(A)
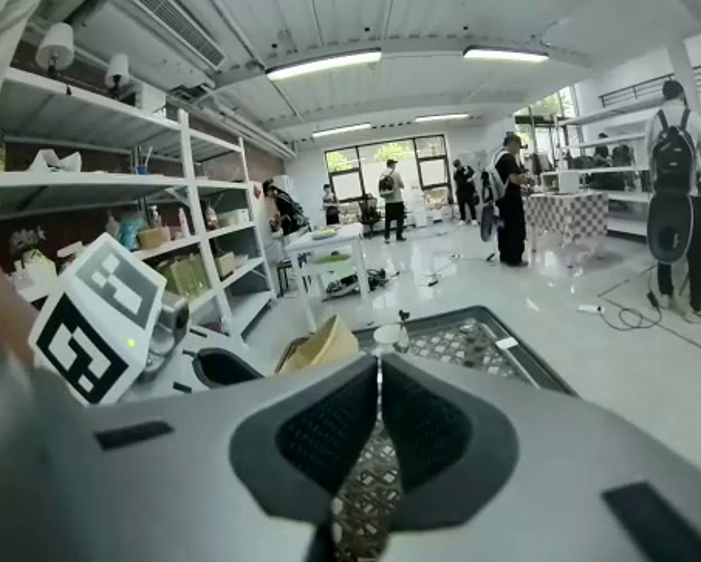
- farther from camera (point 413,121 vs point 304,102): point 413,121
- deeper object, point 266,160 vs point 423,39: point 266,160
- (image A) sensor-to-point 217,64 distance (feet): 5
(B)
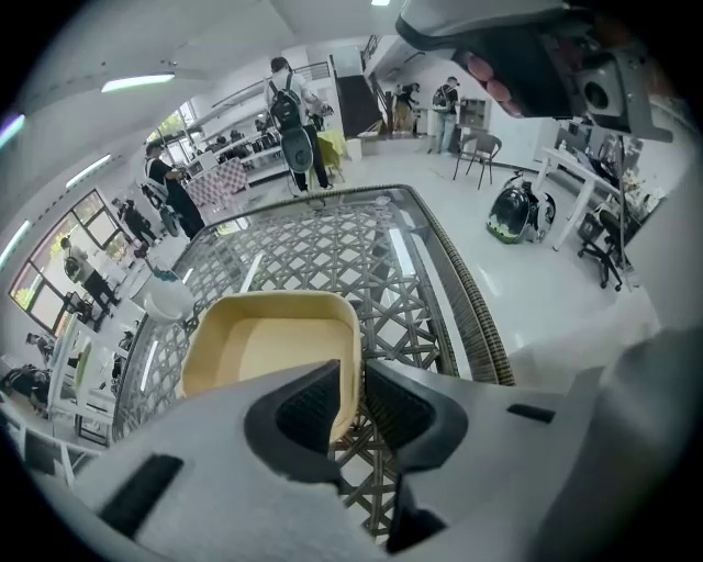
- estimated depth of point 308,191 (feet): 7
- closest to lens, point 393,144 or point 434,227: point 434,227
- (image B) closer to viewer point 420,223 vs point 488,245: point 420,223
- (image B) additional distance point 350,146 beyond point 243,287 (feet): 9
